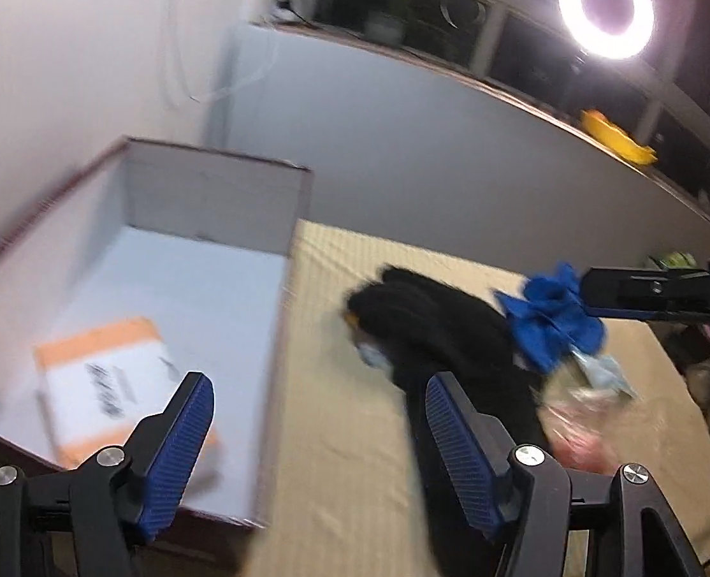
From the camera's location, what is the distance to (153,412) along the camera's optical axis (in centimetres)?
17.4

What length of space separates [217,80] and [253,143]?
15.3 cm

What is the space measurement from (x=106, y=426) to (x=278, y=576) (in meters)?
0.12

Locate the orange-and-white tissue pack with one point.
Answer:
[118, 363]

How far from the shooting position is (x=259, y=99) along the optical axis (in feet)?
2.17

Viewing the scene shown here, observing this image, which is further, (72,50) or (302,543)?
(72,50)

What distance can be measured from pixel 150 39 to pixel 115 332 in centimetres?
33.3

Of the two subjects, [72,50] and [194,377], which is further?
[72,50]

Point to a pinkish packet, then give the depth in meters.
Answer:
(583, 426), 0.261 meters

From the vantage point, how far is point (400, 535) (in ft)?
0.67

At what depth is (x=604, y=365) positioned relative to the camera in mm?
379

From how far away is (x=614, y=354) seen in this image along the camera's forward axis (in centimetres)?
42.9

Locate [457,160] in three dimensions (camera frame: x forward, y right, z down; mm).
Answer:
(736, 207, -252)

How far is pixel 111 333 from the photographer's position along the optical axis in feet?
0.67

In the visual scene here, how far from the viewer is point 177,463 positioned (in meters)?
0.08

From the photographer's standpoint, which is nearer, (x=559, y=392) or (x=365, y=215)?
(x=559, y=392)

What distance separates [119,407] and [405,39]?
136.0 centimetres

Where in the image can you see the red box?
(287,312)

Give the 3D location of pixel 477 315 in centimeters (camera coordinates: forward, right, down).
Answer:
(34.6, 11.2, 2.5)

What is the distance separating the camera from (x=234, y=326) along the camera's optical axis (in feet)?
0.98
